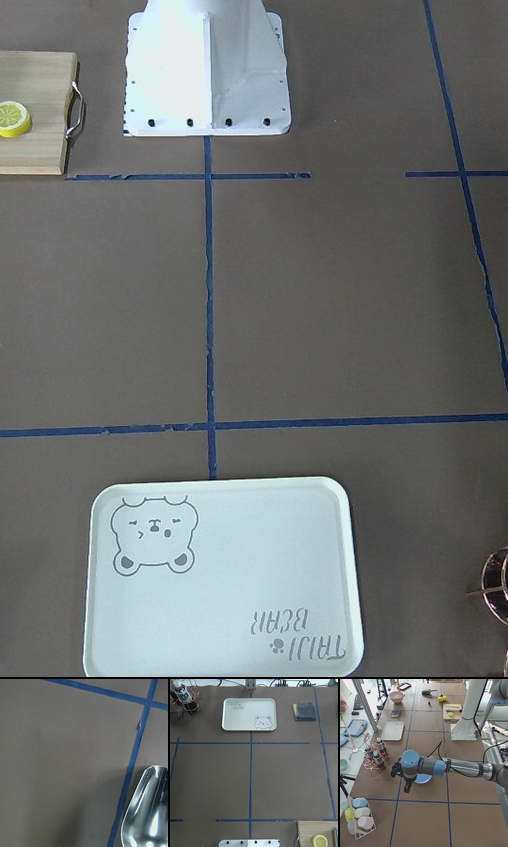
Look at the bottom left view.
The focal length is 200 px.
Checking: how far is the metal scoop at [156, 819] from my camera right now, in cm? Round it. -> In this image, the depth of the metal scoop at [156, 819] is roughly 30 centimeters.
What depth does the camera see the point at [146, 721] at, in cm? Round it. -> From where the picture was taken, the point at [146, 721] is about 31 centimeters away.
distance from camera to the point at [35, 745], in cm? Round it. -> Relative to the camera, the point at [35, 745] sits at a depth of 33 centimeters.
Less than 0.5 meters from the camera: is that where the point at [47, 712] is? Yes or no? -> yes
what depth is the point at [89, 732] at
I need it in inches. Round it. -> Along the camera's viewing axis, the point at [89, 732] is 13 inches out.
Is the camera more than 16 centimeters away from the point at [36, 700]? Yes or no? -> yes
